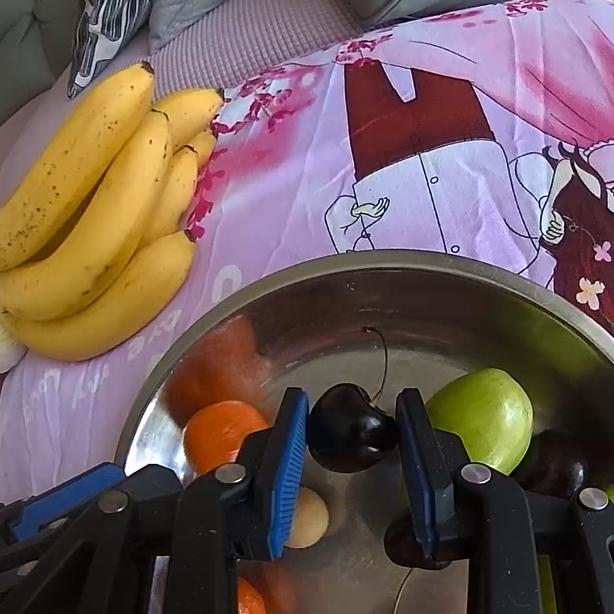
will need to grip the dark cherry at pixel 352,435, how wide is it
Answer in a sentence. -> That'd be about 1.0 inches.
Quick check: how far is the metal bowl at pixel 448,316 from the dark cherry at pixel 352,435? Tell me briefly. -> Somewhere around 2.5 inches.
Now determine: the dark cherry at pixel 352,435 or the metal bowl, which is farther from the camera? Answer in a sentence. -> The metal bowl is deeper.
